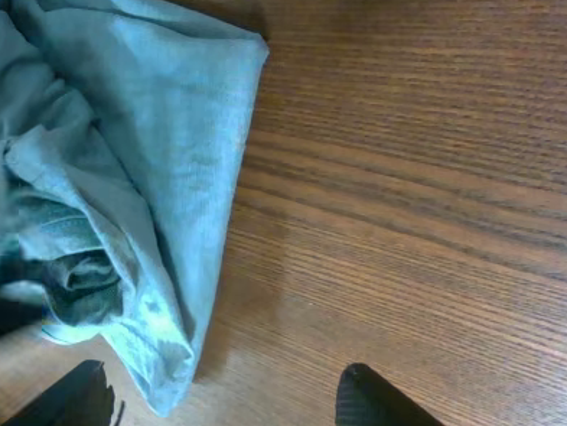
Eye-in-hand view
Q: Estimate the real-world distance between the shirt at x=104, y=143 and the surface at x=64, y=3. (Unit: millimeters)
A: 77 millimeters
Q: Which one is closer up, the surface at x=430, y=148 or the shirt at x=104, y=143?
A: the surface at x=430, y=148
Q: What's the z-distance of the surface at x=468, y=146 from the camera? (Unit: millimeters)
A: 168 millimeters
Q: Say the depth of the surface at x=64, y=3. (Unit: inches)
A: 9 inches
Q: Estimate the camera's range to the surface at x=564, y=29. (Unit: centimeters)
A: 15 centimeters
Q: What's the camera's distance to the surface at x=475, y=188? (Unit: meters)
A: 0.17 meters
